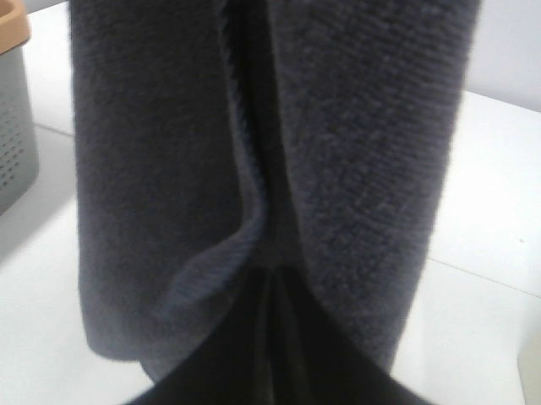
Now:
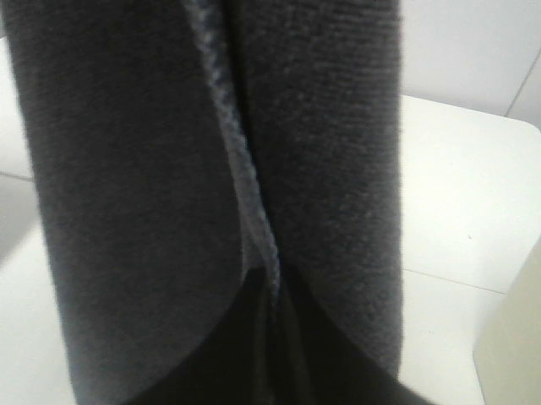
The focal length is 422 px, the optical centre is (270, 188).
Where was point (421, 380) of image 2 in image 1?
[459, 379]
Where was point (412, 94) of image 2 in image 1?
[474, 89]
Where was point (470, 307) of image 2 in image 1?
[518, 313]
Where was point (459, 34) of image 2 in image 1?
[534, 29]
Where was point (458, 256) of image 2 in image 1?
[510, 259]
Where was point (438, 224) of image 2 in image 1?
[491, 224]
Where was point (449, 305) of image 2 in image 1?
[496, 308]
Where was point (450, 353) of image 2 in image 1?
[493, 357]
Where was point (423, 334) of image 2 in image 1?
[465, 333]
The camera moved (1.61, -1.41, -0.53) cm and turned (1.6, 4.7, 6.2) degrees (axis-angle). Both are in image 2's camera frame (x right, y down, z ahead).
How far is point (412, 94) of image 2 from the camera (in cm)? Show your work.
Same point in image 1: (474, 89)
Lens distortion: small
With the camera's turn undone = (474, 89) rotated by (-1.6, -4.7, -6.2) degrees = (421, 86)
Parallax in x = 421 − 412 = 9 px, too small to triangulate
Depth by eye ≈ 87.0 cm
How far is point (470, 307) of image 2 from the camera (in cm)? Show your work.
Same point in image 1: (518, 313)
Lens distortion: small
With the camera's turn undone = (518, 313) rotated by (-1.6, -4.7, -6.2) degrees = (487, 295)
Parallax in x = 487 − 470 = 17 px
Pixels from centre = 487 − 270 = 217 px
Depth = (focal length × move right − pixels from centre × move ahead) ÷ parallax = (422 × 1.61 − 217 × (-0.53)) ÷ 17 = (679.42 − (-115.01)) ÷ 17 = 794.43 ÷ 17 = 46.7 cm
